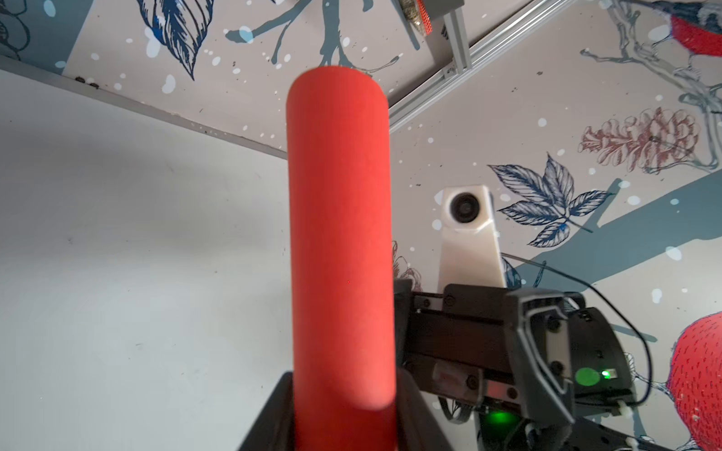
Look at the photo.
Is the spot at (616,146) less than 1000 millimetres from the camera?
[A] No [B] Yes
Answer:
B
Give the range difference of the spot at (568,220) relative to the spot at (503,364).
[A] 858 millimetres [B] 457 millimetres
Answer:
B
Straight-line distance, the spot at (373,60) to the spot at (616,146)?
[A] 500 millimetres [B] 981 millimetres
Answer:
A
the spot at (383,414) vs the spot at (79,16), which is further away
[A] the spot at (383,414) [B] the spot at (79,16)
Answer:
B
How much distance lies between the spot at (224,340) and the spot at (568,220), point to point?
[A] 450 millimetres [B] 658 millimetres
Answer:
B
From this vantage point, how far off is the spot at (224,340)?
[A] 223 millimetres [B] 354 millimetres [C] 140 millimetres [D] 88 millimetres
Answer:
B
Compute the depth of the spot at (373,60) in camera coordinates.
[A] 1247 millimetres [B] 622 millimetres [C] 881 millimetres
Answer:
B
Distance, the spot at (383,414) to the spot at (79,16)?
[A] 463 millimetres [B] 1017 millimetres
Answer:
A
